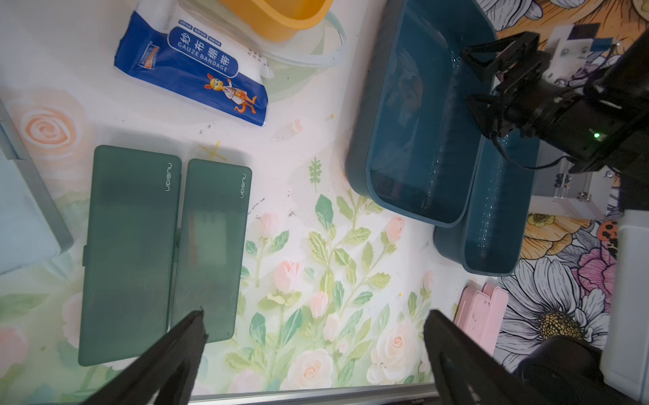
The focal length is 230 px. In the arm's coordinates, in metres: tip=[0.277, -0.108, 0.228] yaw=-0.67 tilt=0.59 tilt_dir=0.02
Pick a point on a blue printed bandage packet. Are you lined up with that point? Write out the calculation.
Blue printed bandage packet: pixel (174, 52)
Where the gripper would land: (240, 225)
Offset right in the picture ≈ -0.056 m
Offset up in the picture ≈ 0.166 m
Picture right, in the arm's axes = (cos(yaw), sin(yaw)) = (cos(-0.67), sin(-0.67)) = (0.784, -0.621)
Picture up, in the arm's axes = (-sin(yaw), cos(yaw)) = (0.621, 0.784)
Move = offset right × picture right + offset up × picture up = -0.056 × (0.784, -0.621) + 0.166 × (0.621, 0.784) = (0.059, 0.165) m
New position = tip + move = (0.277, -0.108) + (0.059, 0.165) = (0.336, 0.057) m
Distance to move = √(0.059² + 0.165²) = 0.175 m
Lined up (within 0.02 m)? 0.175 ≥ 0.02, so no
